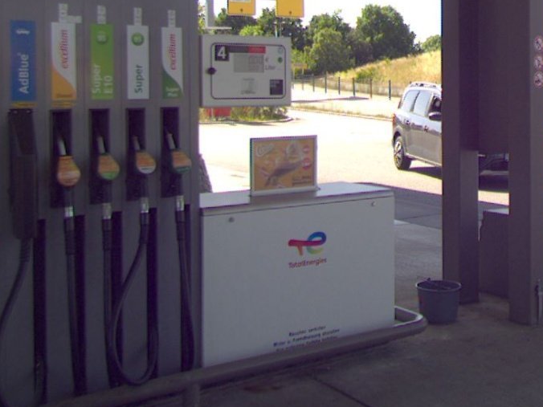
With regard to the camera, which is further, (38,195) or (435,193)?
(435,193)

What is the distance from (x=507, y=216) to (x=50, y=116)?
6.84 meters

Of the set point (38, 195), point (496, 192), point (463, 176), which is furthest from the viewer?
point (496, 192)

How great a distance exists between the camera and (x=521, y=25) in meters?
4.89

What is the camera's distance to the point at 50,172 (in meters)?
3.76

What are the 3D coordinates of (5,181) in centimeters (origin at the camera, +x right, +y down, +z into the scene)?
(-111, -11, 371)

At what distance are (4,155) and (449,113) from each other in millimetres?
3099

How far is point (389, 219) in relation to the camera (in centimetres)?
957

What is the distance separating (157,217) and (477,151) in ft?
16.9

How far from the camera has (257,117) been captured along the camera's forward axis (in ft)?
116

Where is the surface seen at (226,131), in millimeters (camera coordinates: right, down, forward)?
(-1443, -2388, 27982)

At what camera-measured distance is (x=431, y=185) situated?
41.0 feet

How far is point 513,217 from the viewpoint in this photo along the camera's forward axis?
9239 millimetres

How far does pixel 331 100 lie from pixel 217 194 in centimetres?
4960

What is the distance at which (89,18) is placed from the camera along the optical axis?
378cm

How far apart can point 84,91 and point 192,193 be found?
70cm

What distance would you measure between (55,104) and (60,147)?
0.18 m

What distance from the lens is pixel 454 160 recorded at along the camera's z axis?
563cm

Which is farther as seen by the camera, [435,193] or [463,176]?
[435,193]

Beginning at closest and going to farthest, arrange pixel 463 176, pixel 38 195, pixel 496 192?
1. pixel 38 195
2. pixel 463 176
3. pixel 496 192

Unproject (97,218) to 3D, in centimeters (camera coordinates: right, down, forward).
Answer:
(-192, 14, 979)

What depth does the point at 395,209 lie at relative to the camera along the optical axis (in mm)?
10266
